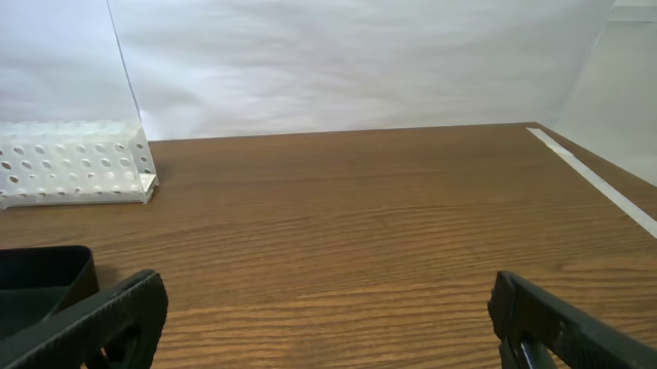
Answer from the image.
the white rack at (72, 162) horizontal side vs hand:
left
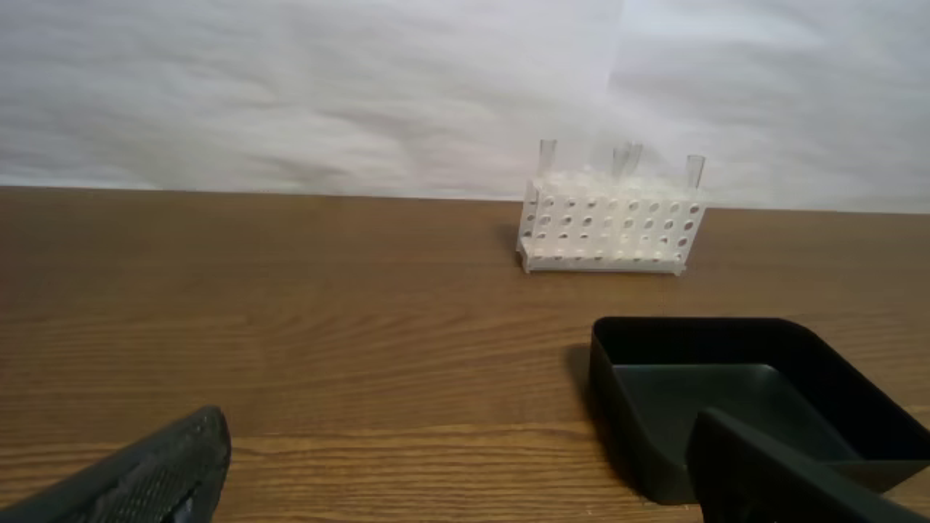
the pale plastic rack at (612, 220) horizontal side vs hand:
right
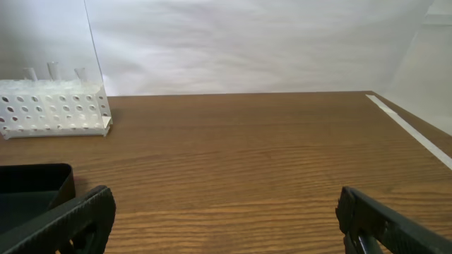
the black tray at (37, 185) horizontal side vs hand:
left
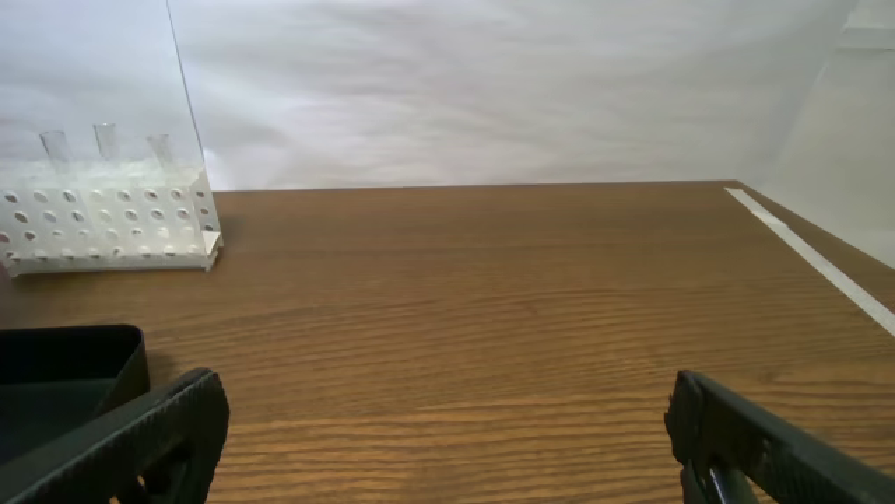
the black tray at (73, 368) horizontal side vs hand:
left
